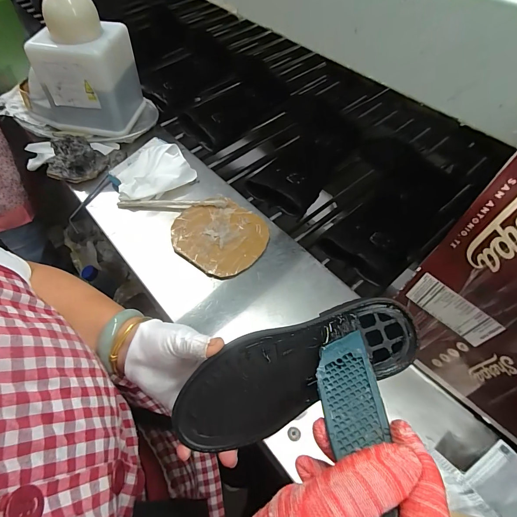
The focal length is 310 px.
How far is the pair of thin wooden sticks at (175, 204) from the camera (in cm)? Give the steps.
Endpoints: (118, 206), (233, 202)
Actual span ≈ 20.8 cm
Span in pixels = √((233 − 118)² + (206 − 202)²) = 115 px
Distance from the camera = focal length × actual span ÷ span in pixels = 310 × 20.8 ÷ 115 = 56.1 cm
